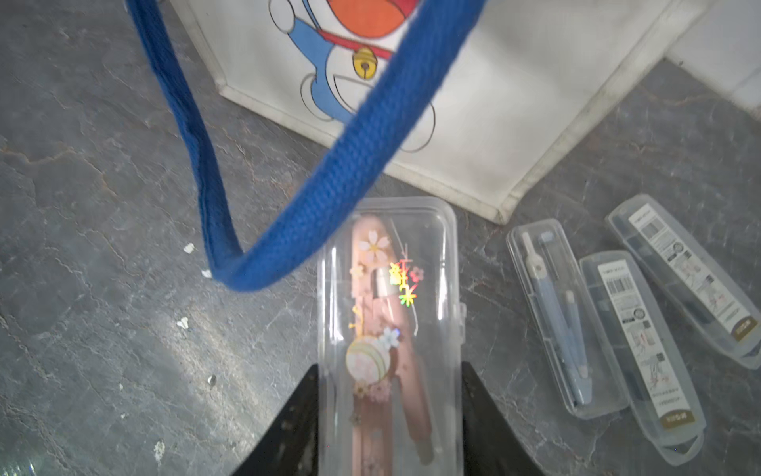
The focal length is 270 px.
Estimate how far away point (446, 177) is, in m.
0.238
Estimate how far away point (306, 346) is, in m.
0.223
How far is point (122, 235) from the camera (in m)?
0.250
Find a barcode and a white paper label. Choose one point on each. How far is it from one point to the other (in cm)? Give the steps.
Barcode: at (622, 285), depth ≈ 21.8 cm
White paper label: at (656, 371), depth ≈ 19.9 cm
Offset across the image ≈ 5.7 cm
Depth offset = 21.8 − 19.9 = 1.9 cm
Distance = √(offset across the image² + depth offset²) = √(5.7² + 1.9²) = 6.0 cm
